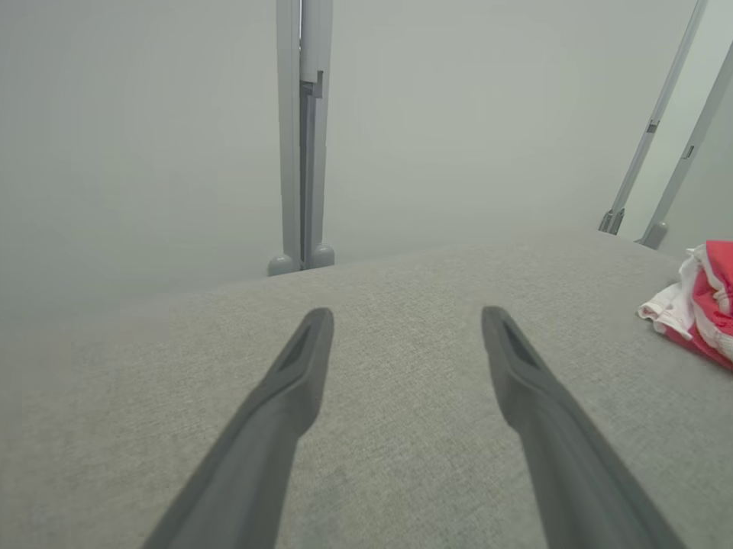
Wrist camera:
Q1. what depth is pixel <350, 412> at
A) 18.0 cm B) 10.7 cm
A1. A) 18.0 cm

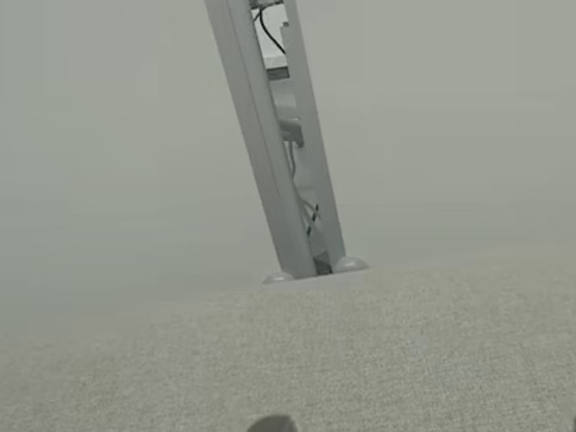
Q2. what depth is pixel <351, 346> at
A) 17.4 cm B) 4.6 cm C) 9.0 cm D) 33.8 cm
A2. D) 33.8 cm

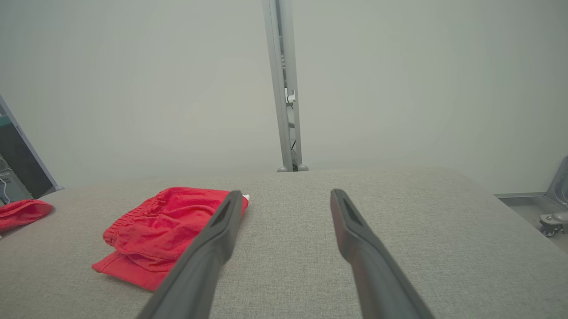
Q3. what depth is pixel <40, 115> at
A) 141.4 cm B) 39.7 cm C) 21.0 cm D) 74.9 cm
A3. D) 74.9 cm

